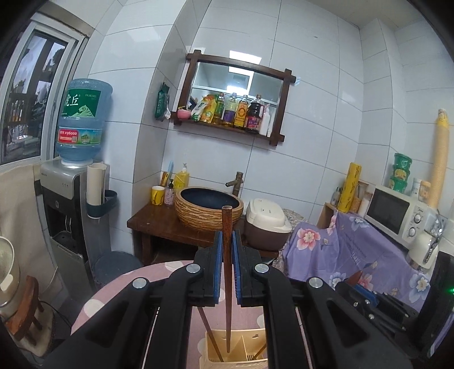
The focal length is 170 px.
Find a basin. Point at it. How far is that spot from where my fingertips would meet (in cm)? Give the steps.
Where the fingertips would meet: pixel (227, 235), depth ~ 13.1 cm
Basin: pixel (193, 212), depth ~ 79.9 cm
Ahead = object depth - fingertip depth = 79.9 - 13.1 = 66.8 cm
Right of the fingertips ~ -16.1 cm
Down from the fingertips ~ 6.6 cm
Total distance = sqrt(ahead**2 + right**2 + down**2) = sqrt(66.8**2 + (-16.1)**2 + 6.6**2) = 69.0 cm
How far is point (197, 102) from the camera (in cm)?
106.8
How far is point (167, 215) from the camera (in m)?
0.939
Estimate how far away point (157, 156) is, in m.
1.041
